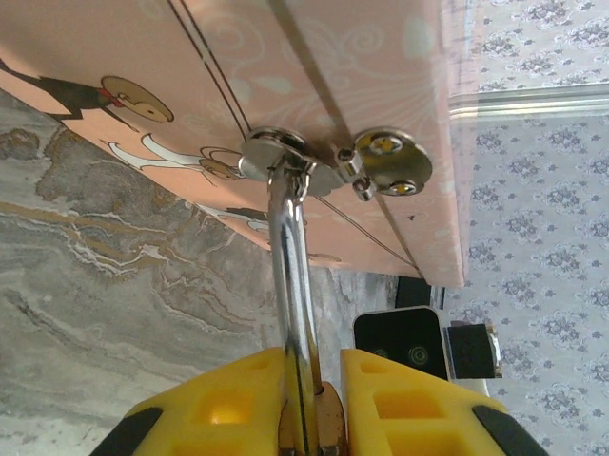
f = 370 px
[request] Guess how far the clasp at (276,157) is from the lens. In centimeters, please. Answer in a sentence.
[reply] In this image, the depth of the clasp at (276,157) is roughly 6.4 cm.
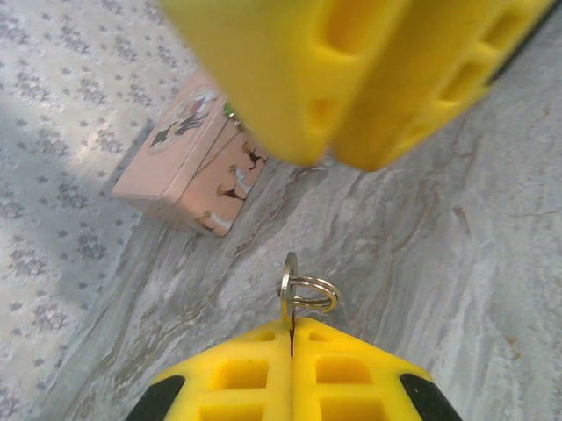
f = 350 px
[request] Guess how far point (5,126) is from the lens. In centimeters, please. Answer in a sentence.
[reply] In this image, the depth of point (5,126) is roughly 49.2 cm.
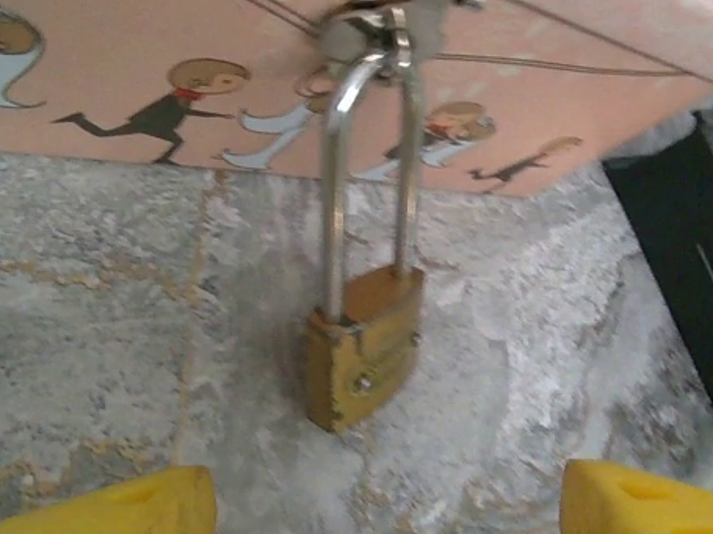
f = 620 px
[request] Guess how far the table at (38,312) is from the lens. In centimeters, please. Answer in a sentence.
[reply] In this image, the depth of the table at (38,312) is roughly 10.7 cm.
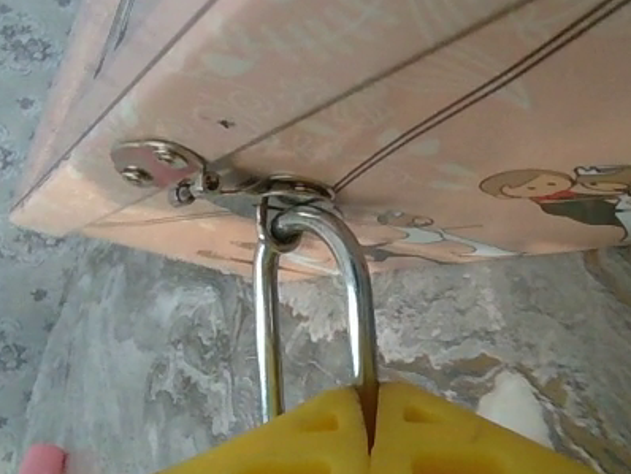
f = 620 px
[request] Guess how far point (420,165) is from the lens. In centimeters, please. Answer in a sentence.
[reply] In this image, the depth of point (420,165) is roughly 8.4 cm.
